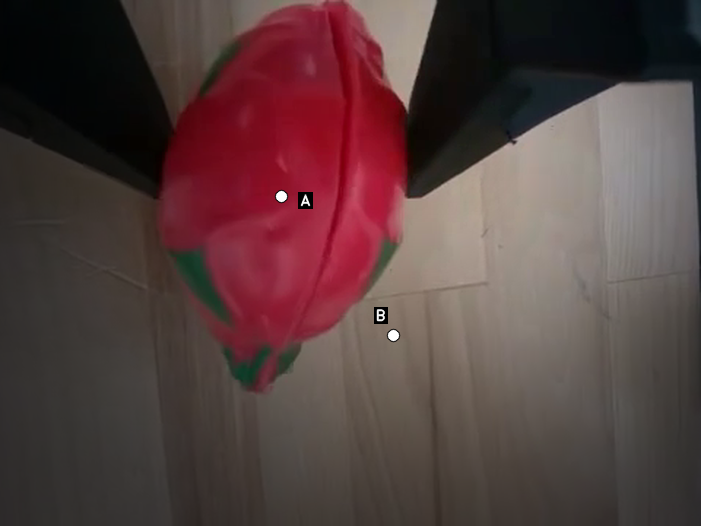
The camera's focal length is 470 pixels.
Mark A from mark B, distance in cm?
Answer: 6.5
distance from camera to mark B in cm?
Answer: 13.2
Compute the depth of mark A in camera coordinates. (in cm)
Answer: 8.0
